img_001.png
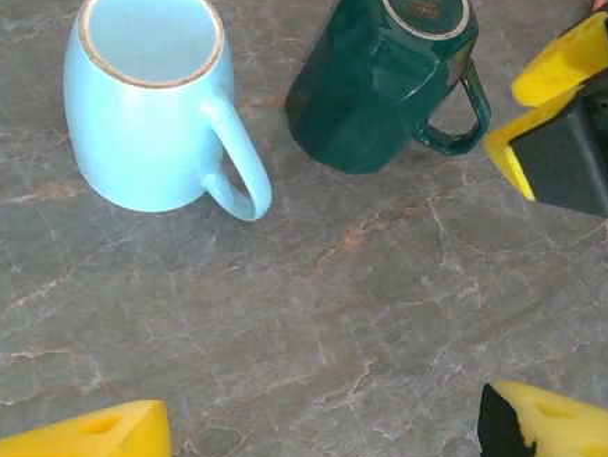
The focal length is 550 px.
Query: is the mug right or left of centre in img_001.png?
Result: Left.
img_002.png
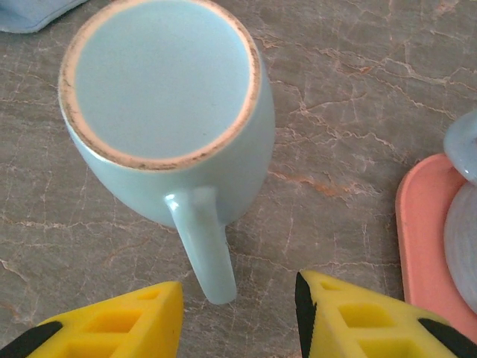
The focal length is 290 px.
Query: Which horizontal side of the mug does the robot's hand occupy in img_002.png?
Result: Left.
